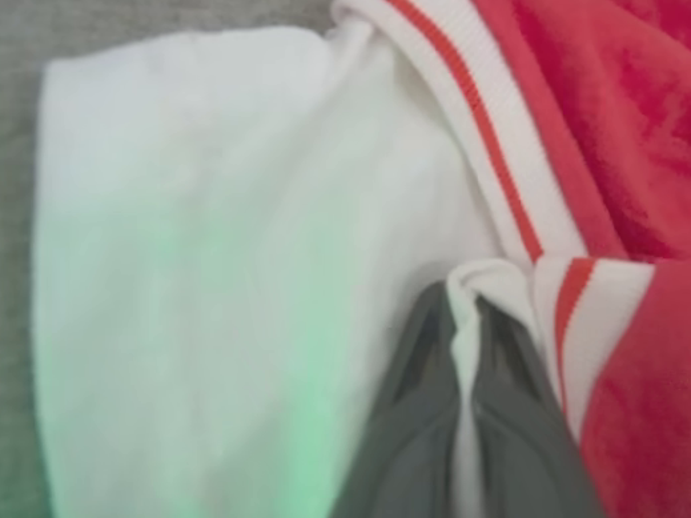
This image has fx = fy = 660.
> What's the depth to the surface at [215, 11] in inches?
around 4.8 in
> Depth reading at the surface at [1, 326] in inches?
around 3.7 in
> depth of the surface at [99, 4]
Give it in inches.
around 4.4 in
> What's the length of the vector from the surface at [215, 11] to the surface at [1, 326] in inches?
around 2.5 in
